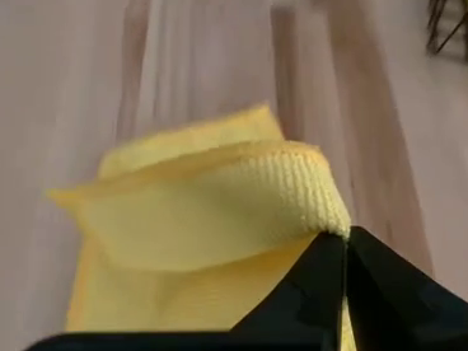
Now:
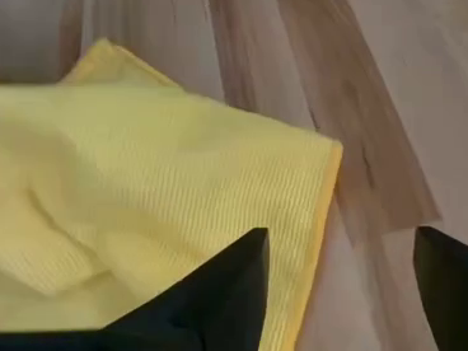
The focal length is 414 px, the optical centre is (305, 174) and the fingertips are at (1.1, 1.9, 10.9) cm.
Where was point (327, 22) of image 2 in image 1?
[372, 103]
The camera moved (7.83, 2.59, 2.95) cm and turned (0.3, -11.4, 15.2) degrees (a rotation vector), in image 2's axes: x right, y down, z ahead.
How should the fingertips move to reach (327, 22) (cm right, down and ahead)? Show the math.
Same point in image 1: (372, 103)
Lens distortion: small
Without the rotation = (372, 103) rotated by (-0.3, 11.4, -15.2) degrees = (437, 75)
Shift in x = 437 − 327 = 110 px
Pixels from centre = 437 − 305 = 132 px
Depth = (focal length × move right − pixels from centre × move ahead) ÷ shift = (414 × 7.83 − 132 × 2.95) ÷ 110 = (3241.62 − 389.4) ÷ 110 = 2852.22 ÷ 110 = 25.9 cm
Right of the camera = (x − centre x) × depth ÷ focal length = (327 − 305) × 25.9 ÷ 414 = 1.4 cm
Down from the camera = (y − centre y) × depth ÷ focal length = (22 − 174) × 25.9 ÷ 414 = -9.5 cm
From the fingertips = (right, down, depth) − fingertips = (1.4, -9.5, 25.9) − (1.1, 1.9, 10.9) = (0.3, -11.4, 15.0) cm
Between the fingers? no
